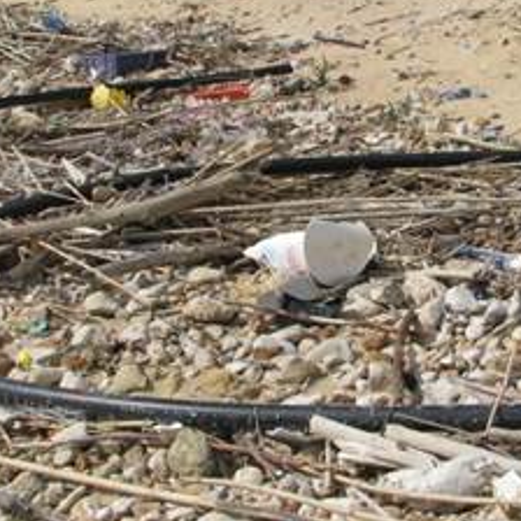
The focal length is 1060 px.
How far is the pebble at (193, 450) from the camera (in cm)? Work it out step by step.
Edges: (164, 458), (214, 458)
Physical size ≈ 12.6 cm
Size in pixels = 214 − 164 = 50 px
Distance from the camera = focal length × physical size ÷ size in pixels = 1060 × 12.6 ÷ 50 = 267.1 cm
